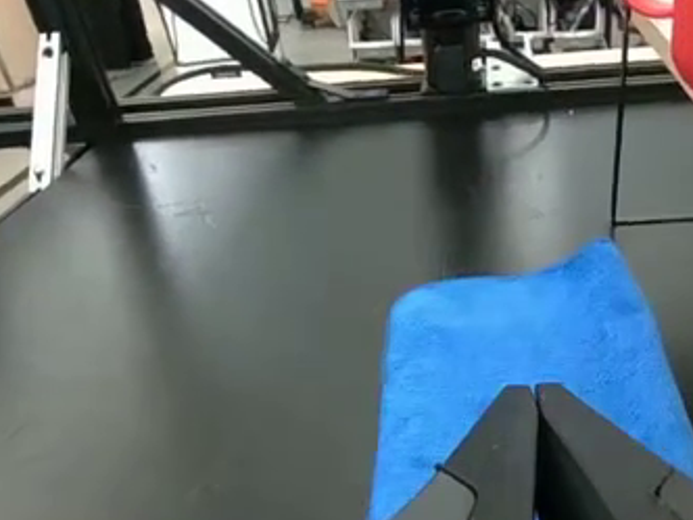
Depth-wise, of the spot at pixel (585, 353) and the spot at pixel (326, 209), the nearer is the spot at pixel (585, 353).
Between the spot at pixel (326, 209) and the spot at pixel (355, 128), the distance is 0.163 m.
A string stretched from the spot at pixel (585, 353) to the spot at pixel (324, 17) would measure 3.519 m.
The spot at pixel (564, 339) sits 0.341 m from the camera.
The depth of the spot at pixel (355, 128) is 0.666 m.
